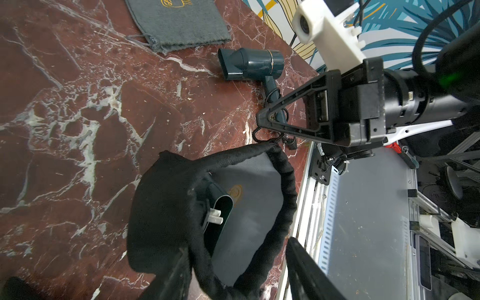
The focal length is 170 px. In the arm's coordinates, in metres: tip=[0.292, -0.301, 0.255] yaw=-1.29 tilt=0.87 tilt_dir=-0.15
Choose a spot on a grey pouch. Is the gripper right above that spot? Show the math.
Grey pouch: at (177, 24)
Going straight down, the gripper lands at: (181, 217)
Error right in the image ≈ -0.047 m
Error up in the image ≈ 0.382 m
Image right, in the arm's axes = (cos(yaw), sin(yaw)) = (cos(-1.29), sin(-1.29)) = (0.277, -0.961)
Image up, in the arm's axes = (-sin(yaw), cos(yaw)) = (0.961, 0.277)
Move = error right × image right + error up × image up = -0.047 × (0.277, -0.961) + 0.382 × (0.961, 0.277) = (0.354, 0.151) m
Target = tip + move = (0.292, -0.301) + (0.354, 0.151) = (0.646, -0.150) m
Distance to move = √(0.354² + 0.151²) = 0.385 m
Lined up (within 0.02 m)? 0.385 ≥ 0.02, so no
